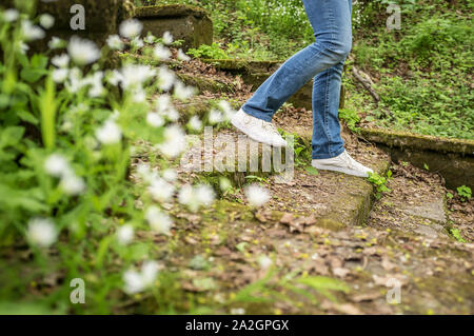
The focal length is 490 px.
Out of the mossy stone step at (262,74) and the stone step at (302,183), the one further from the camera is the mossy stone step.
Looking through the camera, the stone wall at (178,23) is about 2.70 m away.
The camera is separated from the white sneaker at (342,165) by 1.92 m.
